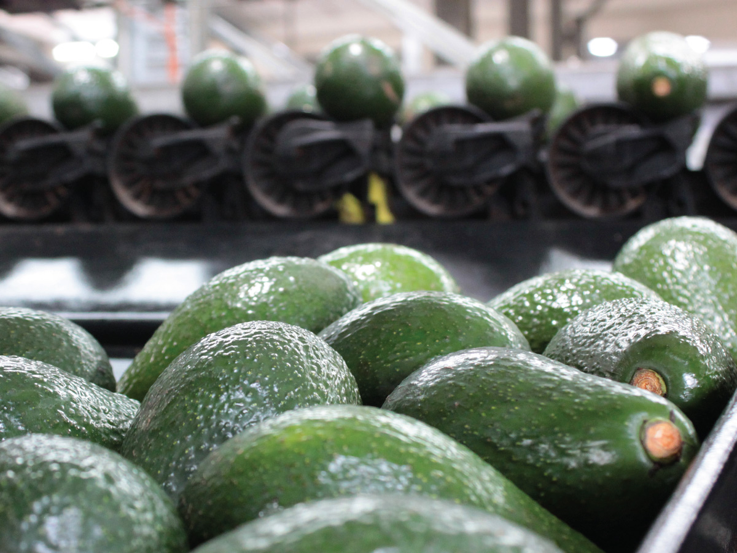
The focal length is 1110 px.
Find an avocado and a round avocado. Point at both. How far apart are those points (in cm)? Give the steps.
Avocado: at (244, 303), depth: about 44.9 cm
Round avocado: at (390, 270), depth: about 53.3 cm
Gap in the image plane: about 6.2 cm
Depth gap = 53.3 - 44.9 = 8.4 cm
Total distance = sqrt(gap in the image plane^2 + depth gap^2) = sqrt(6.2^2 + 8.4^2) = 10.4 cm
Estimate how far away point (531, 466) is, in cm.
35.4
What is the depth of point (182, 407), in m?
0.360
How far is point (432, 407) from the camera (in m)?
0.366
